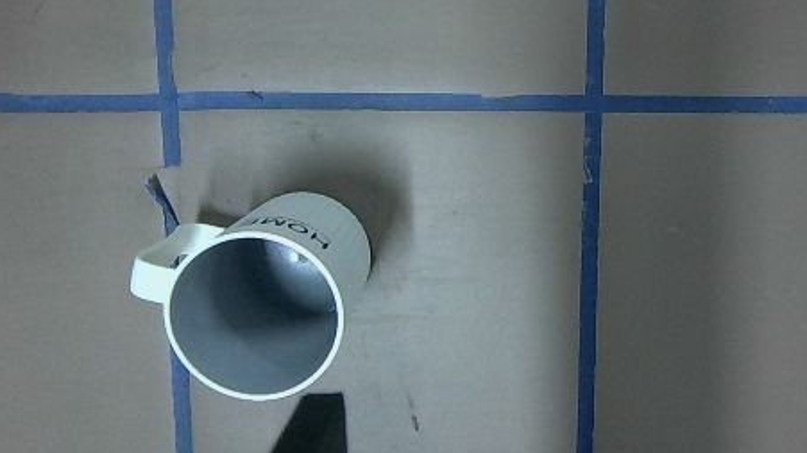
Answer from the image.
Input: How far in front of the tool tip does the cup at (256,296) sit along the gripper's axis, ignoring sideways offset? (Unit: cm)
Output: Close to 30.8cm.
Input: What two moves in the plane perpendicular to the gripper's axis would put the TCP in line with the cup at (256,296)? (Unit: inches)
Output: Move 6.7in left and 3.2in down.
